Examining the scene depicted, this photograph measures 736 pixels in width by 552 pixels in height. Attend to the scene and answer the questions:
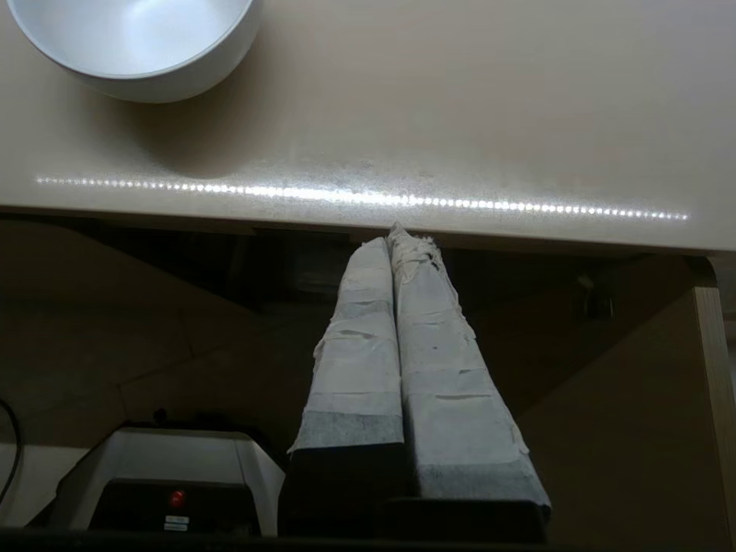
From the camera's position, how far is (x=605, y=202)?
27.4cm

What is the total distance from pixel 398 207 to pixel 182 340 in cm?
102.3

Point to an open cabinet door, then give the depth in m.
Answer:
(639, 428), 0.368 m

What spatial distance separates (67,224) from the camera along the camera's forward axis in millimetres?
292

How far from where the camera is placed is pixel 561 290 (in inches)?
19.06

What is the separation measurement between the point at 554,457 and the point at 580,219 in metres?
0.333

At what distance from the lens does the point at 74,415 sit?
1.122 metres

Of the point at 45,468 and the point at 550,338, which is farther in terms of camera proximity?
the point at 45,468

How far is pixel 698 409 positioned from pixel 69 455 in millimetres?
1247

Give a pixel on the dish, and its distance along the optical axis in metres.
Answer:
(134, 37), 0.259 metres

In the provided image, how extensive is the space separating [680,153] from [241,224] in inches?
9.77

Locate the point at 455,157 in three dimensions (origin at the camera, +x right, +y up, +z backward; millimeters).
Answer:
(48, 65, -273)

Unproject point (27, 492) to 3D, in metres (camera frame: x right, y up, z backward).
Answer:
(-0.780, -0.497, -1.091)

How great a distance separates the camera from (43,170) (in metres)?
0.260

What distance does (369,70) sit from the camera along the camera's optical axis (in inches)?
10.97

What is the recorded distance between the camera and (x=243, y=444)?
2.872 ft

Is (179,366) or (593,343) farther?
(179,366)

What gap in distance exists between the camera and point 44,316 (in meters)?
1.152

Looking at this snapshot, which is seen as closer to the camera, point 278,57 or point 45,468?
point 278,57
